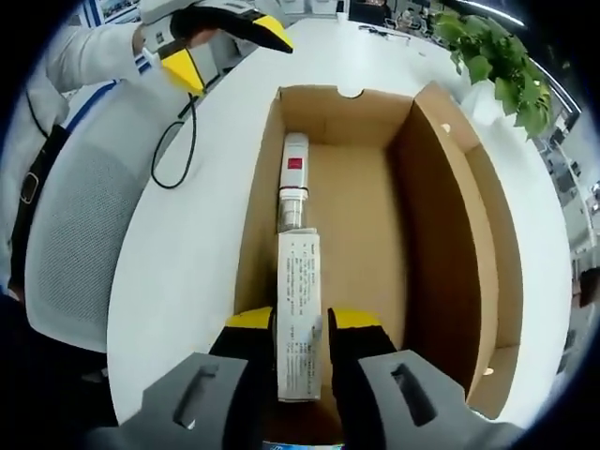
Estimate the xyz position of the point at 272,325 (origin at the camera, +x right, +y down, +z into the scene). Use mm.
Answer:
(-15, 54, 92)

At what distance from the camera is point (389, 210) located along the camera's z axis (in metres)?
0.203

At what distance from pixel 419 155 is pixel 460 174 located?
5.5 centimetres

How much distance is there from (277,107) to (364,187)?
0.129 metres

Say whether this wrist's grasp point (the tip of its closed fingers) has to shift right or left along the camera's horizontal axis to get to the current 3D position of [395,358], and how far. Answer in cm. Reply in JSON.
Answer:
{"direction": "right", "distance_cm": 2.3}

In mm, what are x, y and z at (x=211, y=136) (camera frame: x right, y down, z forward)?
(-141, -134, 268)

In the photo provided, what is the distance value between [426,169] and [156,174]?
0.363 metres

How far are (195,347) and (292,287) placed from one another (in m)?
0.143

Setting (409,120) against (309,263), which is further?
(409,120)

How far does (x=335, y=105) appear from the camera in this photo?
0.609ft

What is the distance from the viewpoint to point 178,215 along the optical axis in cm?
21.4

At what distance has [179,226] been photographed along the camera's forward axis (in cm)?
20.7

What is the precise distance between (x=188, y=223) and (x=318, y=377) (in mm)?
207

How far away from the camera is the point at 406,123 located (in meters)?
0.188

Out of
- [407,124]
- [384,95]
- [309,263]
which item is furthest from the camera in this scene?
[407,124]

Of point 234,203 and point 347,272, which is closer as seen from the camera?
point 347,272

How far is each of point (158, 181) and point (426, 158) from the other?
348 millimetres

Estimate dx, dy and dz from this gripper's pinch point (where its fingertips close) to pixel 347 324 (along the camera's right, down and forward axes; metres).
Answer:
(0.012, -0.003, -0.039)

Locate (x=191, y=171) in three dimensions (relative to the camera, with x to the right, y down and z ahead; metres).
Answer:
(-0.154, -0.071, 0.241)

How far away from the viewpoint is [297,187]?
185 mm

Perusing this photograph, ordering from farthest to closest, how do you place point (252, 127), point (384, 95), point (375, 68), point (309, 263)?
point (375, 68) → point (252, 127) → point (384, 95) → point (309, 263)

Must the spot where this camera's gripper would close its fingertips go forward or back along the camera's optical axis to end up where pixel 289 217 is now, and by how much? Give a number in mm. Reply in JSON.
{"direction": "forward", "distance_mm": 52}

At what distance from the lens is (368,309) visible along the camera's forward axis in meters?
0.164

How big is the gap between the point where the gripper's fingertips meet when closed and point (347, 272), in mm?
61

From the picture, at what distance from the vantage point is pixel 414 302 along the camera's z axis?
16.2cm

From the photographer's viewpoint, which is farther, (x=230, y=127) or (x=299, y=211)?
(x=230, y=127)

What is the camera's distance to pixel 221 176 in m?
0.233
